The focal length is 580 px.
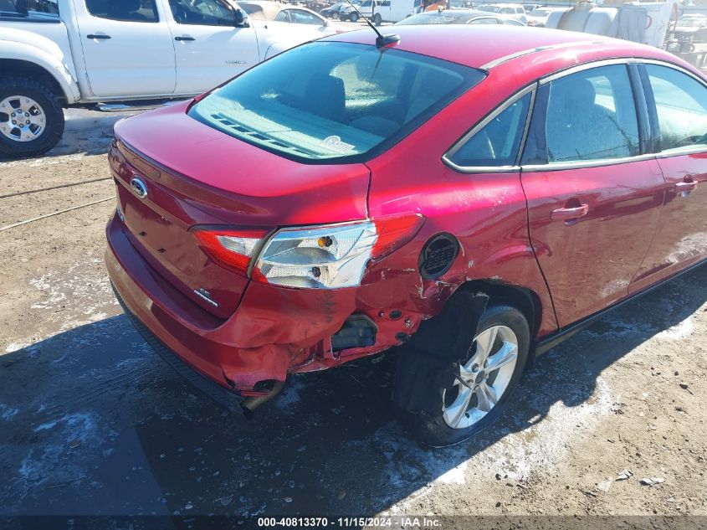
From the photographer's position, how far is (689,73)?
142 inches

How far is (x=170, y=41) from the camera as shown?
23.9ft

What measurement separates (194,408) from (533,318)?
1755 millimetres

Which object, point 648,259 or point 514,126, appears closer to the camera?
point 514,126

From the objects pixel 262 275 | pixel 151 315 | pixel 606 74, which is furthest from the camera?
pixel 606 74

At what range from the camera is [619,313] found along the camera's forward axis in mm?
4109

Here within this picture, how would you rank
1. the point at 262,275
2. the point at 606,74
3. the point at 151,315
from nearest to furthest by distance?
1. the point at 262,275
2. the point at 151,315
3. the point at 606,74

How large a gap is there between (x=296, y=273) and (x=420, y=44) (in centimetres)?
157

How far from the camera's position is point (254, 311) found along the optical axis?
2.06 metres

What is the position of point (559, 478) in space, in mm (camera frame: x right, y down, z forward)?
(954, 989, 2672)

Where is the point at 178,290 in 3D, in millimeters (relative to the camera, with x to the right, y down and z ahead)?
(-724, 104, 2387)

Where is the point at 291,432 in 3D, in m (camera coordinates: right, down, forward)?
(-0.30, 0.81, 2.78)

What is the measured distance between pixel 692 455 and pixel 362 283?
2.03 metres

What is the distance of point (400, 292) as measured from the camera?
2.19 m

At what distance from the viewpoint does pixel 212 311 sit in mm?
2207

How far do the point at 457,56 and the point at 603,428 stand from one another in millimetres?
2021

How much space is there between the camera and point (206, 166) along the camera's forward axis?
223 centimetres

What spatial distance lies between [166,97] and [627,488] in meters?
6.98

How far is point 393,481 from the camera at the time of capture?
8.44 ft

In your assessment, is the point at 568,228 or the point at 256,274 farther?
the point at 568,228

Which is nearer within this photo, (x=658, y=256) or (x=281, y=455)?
(x=281, y=455)

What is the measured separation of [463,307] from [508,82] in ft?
3.32

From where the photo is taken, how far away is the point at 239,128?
2633 millimetres
